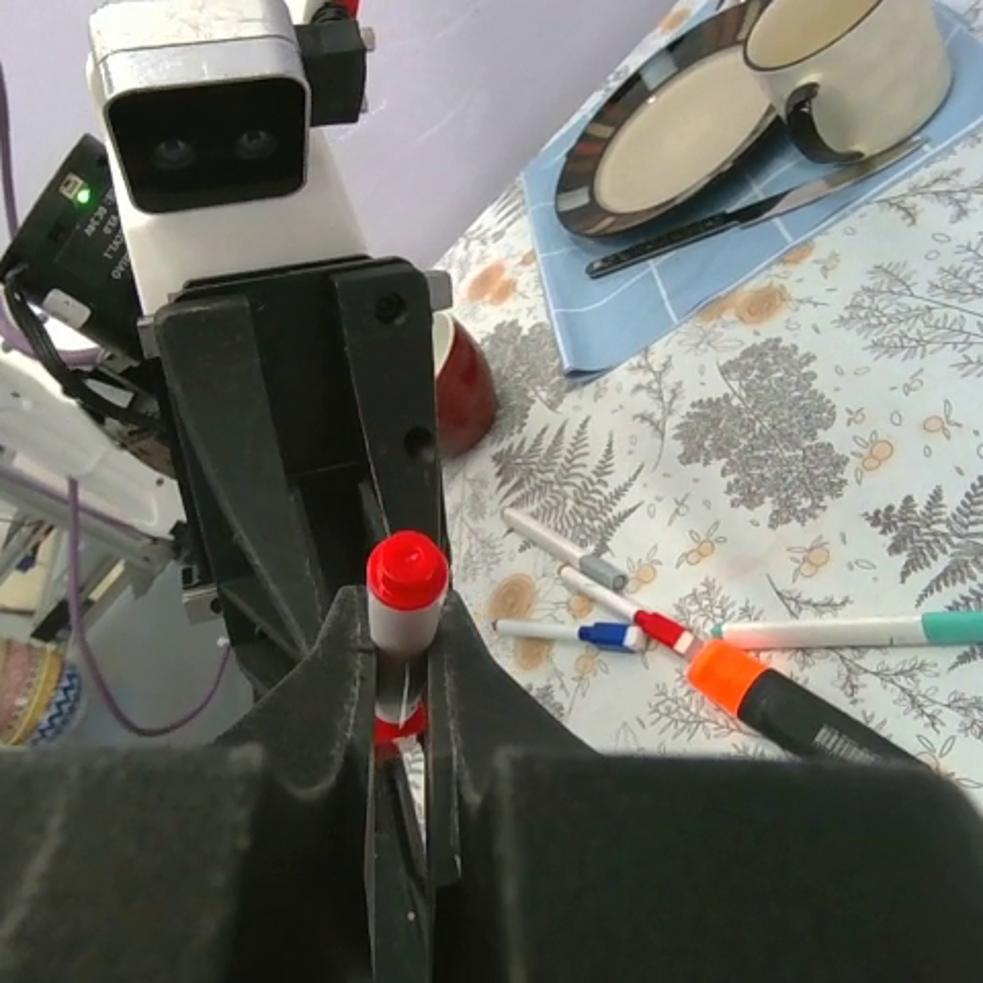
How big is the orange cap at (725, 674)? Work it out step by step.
Real size ≈ 2.8 cm
Opposite edges: (697, 656), (749, 689)
Size in pixels = sqrt((749 - 697)^2 + (689 - 656)^2) = 62 px
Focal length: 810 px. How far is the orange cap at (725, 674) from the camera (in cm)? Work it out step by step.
Depth = focal length * real size / size in pixels = 810 * 2.8 / 62 = 36.6 cm
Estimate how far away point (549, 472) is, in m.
0.550
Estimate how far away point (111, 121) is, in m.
0.153
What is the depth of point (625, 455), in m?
0.505
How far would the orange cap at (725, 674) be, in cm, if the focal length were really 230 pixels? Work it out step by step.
Depth = focal length * real size / size in pixels = 230 * 2.8 / 62 = 10.4 cm
